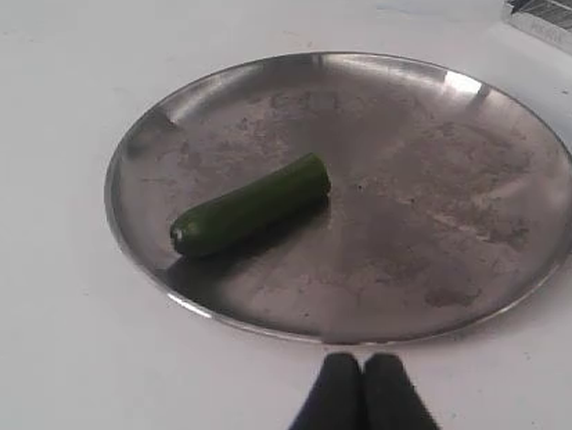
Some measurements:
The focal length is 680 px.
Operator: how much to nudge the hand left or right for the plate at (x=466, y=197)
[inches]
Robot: 2.4 right
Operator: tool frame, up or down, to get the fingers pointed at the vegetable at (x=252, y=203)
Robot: down
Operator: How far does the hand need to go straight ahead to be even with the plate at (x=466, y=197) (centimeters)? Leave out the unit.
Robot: 26.3
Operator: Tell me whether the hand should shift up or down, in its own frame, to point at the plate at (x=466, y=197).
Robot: down
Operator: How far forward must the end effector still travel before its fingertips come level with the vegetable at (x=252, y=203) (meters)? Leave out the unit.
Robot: 0.224
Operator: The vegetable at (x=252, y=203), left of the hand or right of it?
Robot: left
